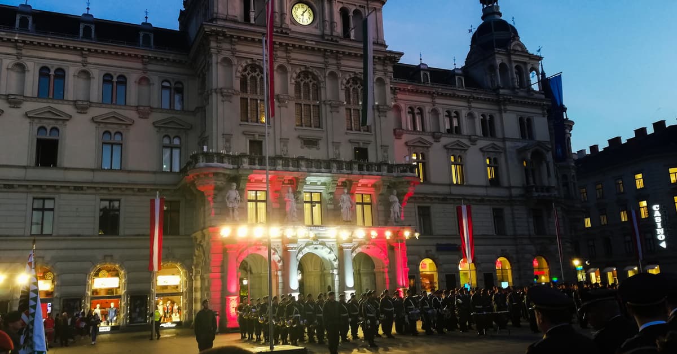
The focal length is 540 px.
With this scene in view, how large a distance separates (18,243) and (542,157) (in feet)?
139

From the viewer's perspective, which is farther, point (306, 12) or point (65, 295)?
point (306, 12)

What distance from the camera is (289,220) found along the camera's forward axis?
34219 mm

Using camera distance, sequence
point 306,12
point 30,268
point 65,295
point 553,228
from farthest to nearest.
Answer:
point 553,228 > point 306,12 > point 65,295 > point 30,268

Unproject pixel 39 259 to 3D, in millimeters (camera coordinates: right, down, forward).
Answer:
(-18124, 4997, 32812)

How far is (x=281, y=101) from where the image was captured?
37062 mm

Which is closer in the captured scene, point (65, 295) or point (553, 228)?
point (65, 295)

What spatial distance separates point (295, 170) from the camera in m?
34.6

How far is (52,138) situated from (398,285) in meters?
24.7

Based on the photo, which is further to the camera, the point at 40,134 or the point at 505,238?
the point at 505,238

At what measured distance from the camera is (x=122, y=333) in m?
32.5

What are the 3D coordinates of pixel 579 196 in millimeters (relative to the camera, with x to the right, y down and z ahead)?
(27287, 2234, 61188)

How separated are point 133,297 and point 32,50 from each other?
56.6ft

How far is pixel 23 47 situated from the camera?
34.8 m

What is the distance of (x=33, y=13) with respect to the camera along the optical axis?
36.8 metres

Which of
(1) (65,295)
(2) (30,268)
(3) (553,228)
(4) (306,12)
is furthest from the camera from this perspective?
(3) (553,228)

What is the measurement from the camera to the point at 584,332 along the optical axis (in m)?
21.8

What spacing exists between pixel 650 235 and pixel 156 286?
162ft

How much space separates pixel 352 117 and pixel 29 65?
21.6m

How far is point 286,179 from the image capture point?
3484 centimetres

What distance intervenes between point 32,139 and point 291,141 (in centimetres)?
1649

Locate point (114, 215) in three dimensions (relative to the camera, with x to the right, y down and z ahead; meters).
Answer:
(-14.75, 2.56, 35.56)

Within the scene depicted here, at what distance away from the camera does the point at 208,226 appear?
107 feet
